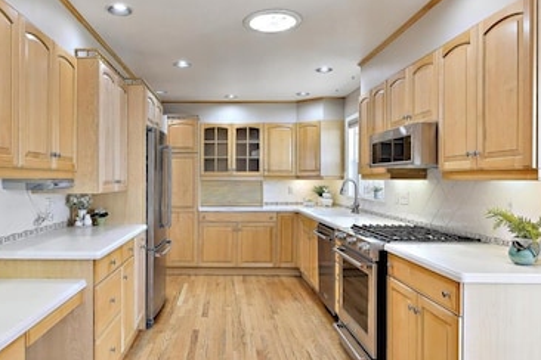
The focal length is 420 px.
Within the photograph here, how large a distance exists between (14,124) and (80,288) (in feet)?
2.92

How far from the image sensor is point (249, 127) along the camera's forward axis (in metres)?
6.31

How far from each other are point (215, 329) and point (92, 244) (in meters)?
1.71

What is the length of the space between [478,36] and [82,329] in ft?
8.84

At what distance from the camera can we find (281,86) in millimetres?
5370

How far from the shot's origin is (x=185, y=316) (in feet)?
13.6

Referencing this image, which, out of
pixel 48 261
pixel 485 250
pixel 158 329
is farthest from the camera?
pixel 158 329

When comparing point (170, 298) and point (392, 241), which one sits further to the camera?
point (170, 298)

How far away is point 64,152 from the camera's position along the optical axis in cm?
245

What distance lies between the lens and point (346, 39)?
143 inches

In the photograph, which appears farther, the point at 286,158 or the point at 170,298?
the point at 286,158

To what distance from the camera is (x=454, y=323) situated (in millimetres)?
2065

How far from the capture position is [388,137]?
3.41 metres

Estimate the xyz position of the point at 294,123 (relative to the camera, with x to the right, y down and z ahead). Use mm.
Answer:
(324, -843, 6349)

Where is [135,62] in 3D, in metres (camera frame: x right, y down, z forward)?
(-1.37, -1.18, 4.12)

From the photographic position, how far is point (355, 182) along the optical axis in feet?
18.0

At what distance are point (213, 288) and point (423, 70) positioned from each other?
3.55 meters

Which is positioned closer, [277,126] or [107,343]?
[107,343]

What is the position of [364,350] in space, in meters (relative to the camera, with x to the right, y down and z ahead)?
(0.64, 1.20, 3.07)

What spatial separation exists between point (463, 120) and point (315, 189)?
3.98 meters

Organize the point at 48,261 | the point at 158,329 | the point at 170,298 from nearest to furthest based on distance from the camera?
the point at 48,261 < the point at 158,329 < the point at 170,298

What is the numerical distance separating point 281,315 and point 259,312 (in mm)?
235

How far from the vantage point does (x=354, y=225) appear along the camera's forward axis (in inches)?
150
